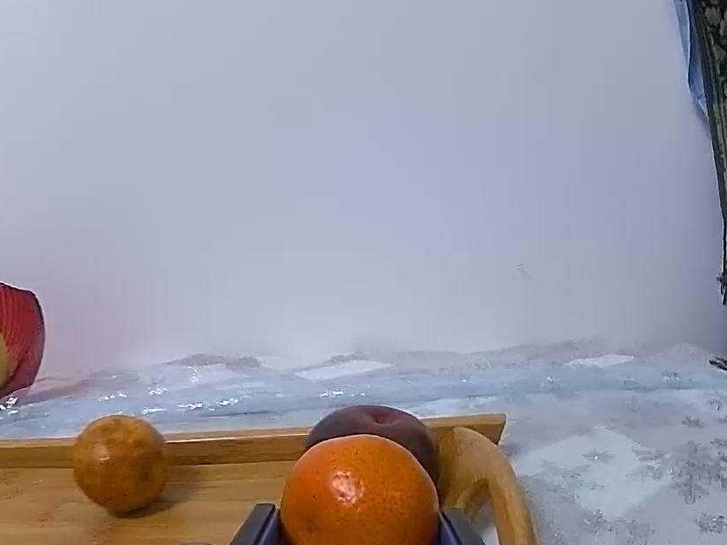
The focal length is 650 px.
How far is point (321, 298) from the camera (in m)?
0.70
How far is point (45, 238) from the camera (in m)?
0.71
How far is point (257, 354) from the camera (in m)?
0.73
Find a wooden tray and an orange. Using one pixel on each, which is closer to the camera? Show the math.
Wooden tray: pixel (24, 500), depth ≈ 34.5 cm
Orange: pixel (359, 508), depth ≈ 12.8 cm
Depths: 12.8 < 34.5
Answer: orange
